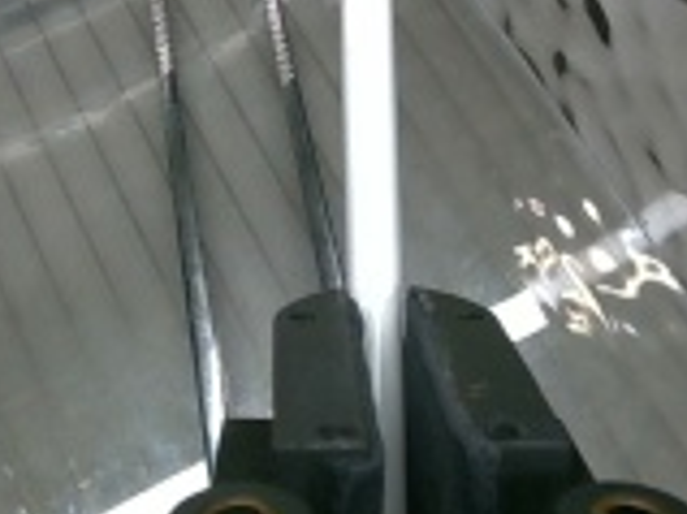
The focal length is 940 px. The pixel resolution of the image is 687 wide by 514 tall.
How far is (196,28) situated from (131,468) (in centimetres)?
10.0

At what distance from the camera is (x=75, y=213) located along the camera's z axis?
0.643 feet

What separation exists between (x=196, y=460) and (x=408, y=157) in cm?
7.6

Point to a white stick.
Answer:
(365, 45)

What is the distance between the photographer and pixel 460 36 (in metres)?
0.210

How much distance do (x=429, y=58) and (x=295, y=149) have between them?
0.120 ft

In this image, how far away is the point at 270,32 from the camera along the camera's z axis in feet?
0.696

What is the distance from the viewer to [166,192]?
19.8 cm

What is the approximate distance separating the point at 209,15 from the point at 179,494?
0.108 metres

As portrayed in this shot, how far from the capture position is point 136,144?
0.202m

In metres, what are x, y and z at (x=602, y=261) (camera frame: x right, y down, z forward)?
(0.051, 0.001, 0.189)

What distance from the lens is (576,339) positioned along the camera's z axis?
7.23 inches

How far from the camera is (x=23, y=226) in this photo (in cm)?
19.5

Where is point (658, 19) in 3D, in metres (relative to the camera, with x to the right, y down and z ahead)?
(0.051, -0.038, 0.156)

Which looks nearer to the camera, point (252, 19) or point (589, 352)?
point (589, 352)

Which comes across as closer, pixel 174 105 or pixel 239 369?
pixel 239 369

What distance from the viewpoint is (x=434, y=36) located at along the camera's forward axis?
0.210 m

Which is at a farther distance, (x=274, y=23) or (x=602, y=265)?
(x=274, y=23)
